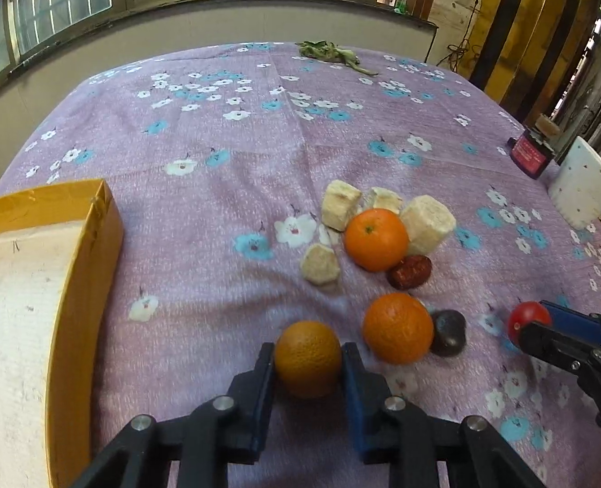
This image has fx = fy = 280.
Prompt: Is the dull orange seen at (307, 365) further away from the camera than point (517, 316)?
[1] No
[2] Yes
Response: 1

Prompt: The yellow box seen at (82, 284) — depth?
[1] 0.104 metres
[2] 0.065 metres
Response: 1

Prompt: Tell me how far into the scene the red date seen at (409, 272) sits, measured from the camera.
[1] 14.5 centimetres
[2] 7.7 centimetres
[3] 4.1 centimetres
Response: 1

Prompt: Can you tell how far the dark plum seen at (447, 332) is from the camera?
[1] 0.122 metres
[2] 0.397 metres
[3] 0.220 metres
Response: 1

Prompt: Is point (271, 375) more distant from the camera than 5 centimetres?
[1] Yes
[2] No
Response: 1

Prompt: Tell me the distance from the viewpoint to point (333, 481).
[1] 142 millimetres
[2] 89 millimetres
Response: 2

